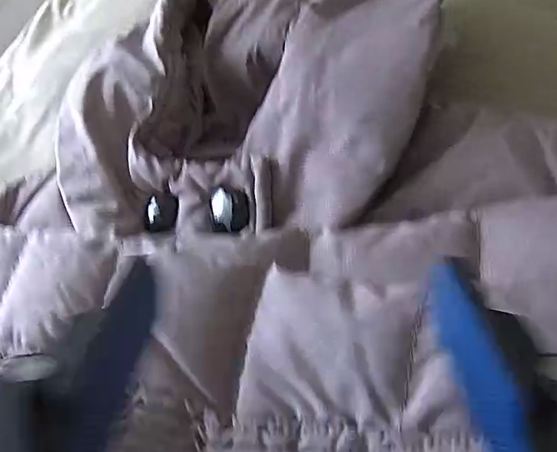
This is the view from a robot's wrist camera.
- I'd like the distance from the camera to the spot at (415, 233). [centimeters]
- 20.5 centimeters
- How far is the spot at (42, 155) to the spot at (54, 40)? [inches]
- 10.6 inches
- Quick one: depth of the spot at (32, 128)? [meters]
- 0.490 meters
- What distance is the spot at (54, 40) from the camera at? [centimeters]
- 62.5 centimeters
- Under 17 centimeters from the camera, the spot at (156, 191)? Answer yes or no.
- no
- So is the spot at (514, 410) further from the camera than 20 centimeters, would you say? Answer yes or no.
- no
